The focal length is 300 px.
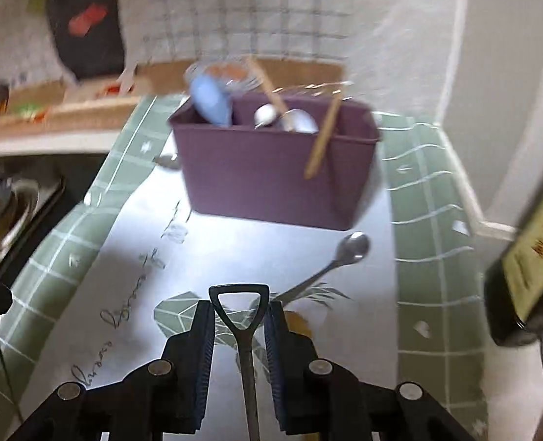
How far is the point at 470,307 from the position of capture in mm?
214

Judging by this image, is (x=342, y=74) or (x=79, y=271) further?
(x=342, y=74)

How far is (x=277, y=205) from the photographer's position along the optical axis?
28.8 centimetres

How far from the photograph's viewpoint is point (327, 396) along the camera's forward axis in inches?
2.60

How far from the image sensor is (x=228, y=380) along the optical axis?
19.6 cm

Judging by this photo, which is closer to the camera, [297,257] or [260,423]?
[260,423]

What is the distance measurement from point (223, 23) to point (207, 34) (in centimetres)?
2.7

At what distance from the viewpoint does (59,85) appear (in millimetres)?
417

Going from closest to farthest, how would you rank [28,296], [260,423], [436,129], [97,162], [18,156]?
[260,423]
[28,296]
[436,129]
[97,162]
[18,156]

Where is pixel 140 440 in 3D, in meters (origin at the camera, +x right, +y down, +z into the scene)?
(-0.026, 0.045, 0.045)

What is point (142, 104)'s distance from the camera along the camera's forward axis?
0.404m

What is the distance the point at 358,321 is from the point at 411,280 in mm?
70

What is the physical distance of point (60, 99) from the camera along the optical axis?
439mm

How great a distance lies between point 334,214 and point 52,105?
0.560 m

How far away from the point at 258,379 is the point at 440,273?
188 mm

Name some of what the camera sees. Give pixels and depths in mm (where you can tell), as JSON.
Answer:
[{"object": "blue utensil", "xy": [211, 97], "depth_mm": 281}, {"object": "metal spoon", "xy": [343, 254], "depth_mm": 279}, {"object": "small shovel-shaped utensil", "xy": [246, 368]}]

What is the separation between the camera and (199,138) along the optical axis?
247 millimetres

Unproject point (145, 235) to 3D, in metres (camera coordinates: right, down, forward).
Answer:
(-0.130, 0.015, 0.294)
